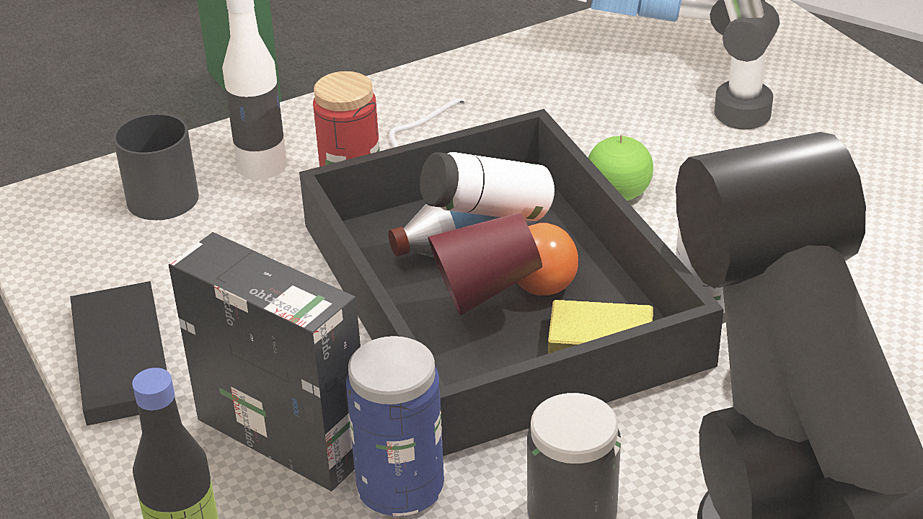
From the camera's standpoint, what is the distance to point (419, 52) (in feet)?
11.47

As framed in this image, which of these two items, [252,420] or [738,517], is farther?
[252,420]

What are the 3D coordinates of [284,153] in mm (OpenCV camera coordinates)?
(-211, -126, 1766)

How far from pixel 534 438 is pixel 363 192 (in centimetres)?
50.7

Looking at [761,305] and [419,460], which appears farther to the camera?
[419,460]

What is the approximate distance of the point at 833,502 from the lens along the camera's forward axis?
3.759ft

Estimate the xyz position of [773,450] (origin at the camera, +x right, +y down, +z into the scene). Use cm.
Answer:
(24.7, 15.1, 117.0)

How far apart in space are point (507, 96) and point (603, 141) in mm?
242

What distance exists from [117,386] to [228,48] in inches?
17.04

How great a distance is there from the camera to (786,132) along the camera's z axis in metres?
1.81

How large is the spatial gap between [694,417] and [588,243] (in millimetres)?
286

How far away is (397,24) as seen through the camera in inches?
141.90

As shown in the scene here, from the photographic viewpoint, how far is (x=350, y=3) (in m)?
3.70

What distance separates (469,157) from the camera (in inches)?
59.79

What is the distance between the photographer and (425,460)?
4.251ft

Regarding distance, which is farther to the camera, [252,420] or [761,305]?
[252,420]

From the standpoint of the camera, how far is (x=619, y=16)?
2.04 metres
